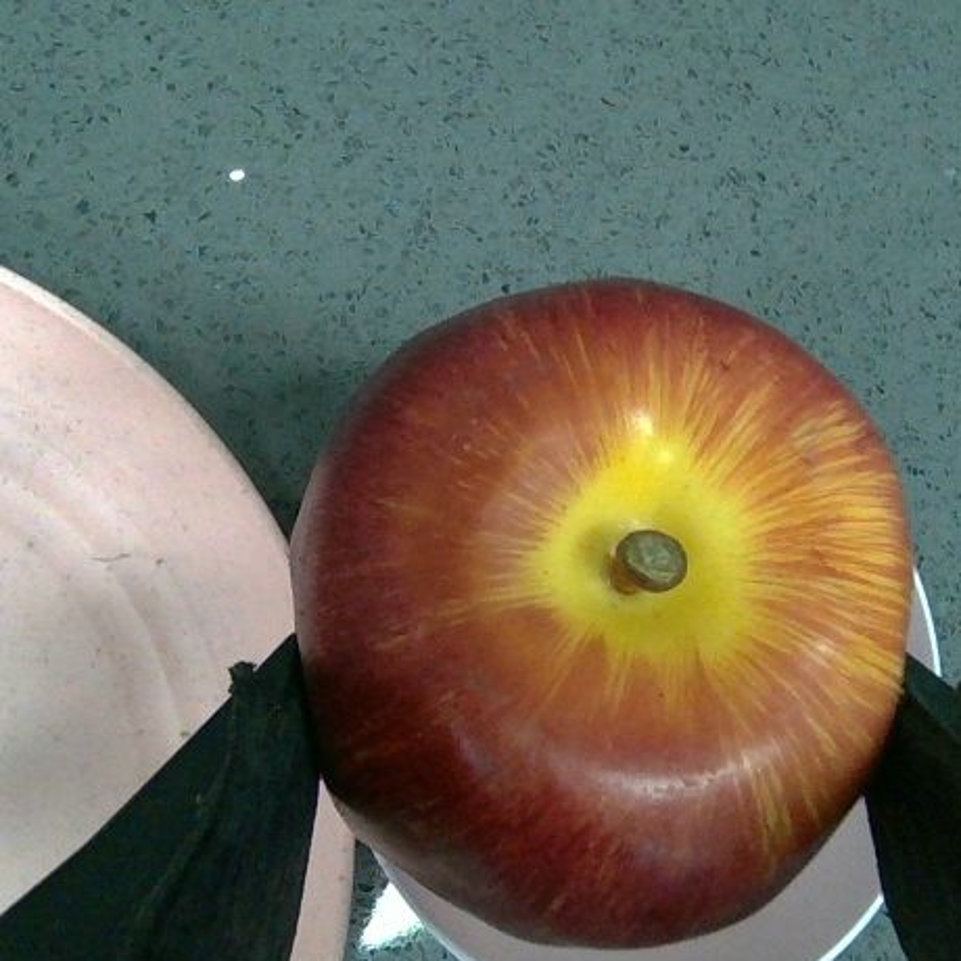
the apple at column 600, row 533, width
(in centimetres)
6.4

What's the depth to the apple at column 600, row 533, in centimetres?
8.4

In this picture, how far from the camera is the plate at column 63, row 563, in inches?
6.3

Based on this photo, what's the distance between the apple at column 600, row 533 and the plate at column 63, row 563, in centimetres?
12.2

